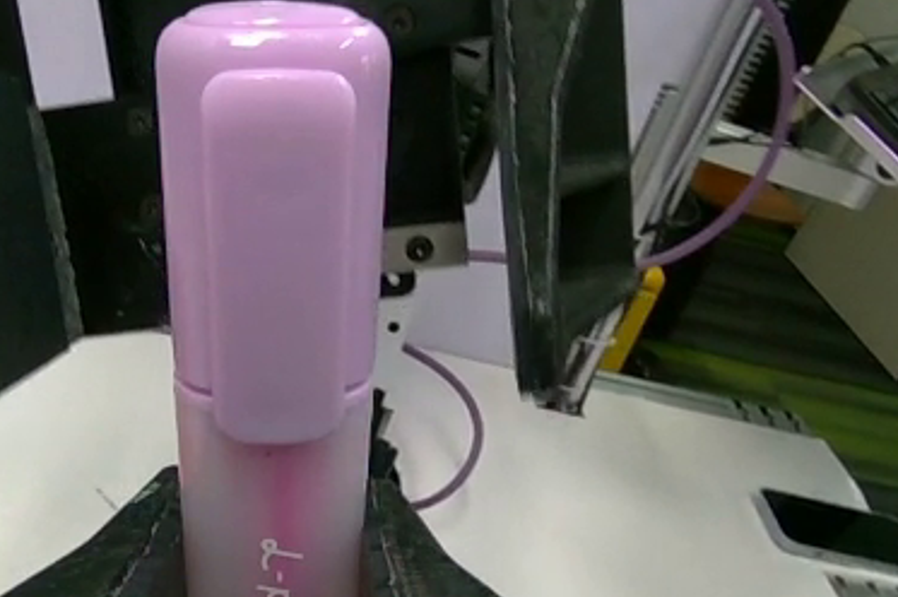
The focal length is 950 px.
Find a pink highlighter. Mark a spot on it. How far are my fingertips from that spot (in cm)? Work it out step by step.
Where the fingertips would meet: pixel (276, 497), depth ≈ 14.9 cm
Pink highlighter: pixel (275, 87), depth ≈ 9.0 cm
Ahead = object depth - fingertip depth = 9.0 - 14.9 = -5.9 cm
Right of the fingertips ≈ 0.2 cm
Down from the fingertips ≈ -4.6 cm
Distance = √(ahead² + right² + down²) = √((-5.9)² + 0.2² + (-4.6)²) = 7.5 cm
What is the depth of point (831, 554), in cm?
80.4
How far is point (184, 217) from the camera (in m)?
0.100
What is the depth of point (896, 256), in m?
3.348
